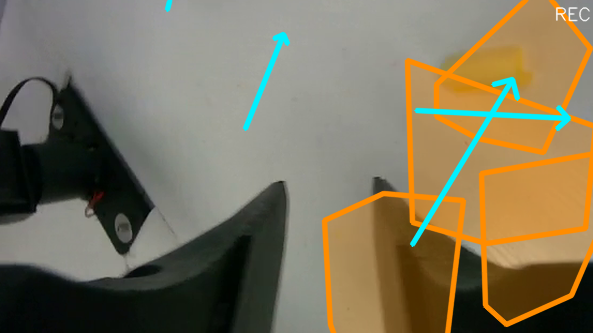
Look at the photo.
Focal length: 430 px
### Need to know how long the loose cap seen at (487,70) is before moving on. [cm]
Roughly 4.6 centimetres at its longest.

